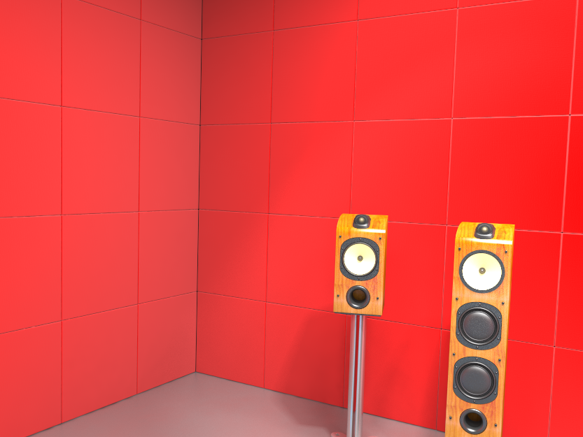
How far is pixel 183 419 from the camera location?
3.03 meters

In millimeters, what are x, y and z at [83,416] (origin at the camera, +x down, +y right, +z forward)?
(978, -1026, 3020)

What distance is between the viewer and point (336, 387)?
328 cm

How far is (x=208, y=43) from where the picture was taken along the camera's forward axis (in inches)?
143

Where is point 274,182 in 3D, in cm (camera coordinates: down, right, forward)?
(-20, -10, 343)

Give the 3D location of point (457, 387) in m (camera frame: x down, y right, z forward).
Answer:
(0.65, 0.64, 2.38)

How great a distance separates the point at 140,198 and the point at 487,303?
186 centimetres

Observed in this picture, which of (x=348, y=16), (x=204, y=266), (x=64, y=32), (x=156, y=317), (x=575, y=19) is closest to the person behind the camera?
(x=575, y=19)

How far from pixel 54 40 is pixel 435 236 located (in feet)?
6.47

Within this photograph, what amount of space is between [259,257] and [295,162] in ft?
1.91

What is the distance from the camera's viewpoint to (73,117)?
9.47 ft

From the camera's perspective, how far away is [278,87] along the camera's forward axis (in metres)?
3.39

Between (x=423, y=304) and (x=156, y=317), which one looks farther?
(x=156, y=317)

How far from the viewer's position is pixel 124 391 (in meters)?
3.26

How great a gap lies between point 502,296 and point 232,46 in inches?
82.3

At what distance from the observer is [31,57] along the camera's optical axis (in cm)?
267

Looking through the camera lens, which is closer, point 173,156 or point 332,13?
point 332,13

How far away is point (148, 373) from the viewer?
11.2ft

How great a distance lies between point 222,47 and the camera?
3576 mm

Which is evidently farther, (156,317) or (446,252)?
(156,317)

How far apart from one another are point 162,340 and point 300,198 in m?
1.13

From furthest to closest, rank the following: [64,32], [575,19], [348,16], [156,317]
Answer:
[156,317] > [348,16] > [64,32] > [575,19]

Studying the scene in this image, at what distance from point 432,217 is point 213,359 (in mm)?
1598
